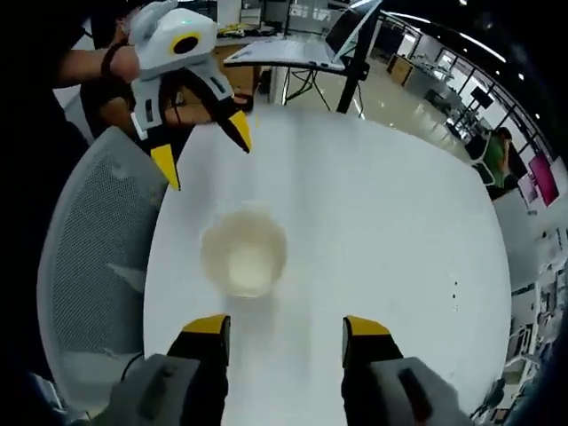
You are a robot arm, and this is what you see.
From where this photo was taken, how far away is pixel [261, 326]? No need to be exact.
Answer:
22 centimeters.
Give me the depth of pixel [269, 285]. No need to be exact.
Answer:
15 centimeters.
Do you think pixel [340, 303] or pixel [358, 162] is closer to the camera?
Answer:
Pixel [340, 303].
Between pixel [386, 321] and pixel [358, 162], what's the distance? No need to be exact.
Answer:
31 centimeters.
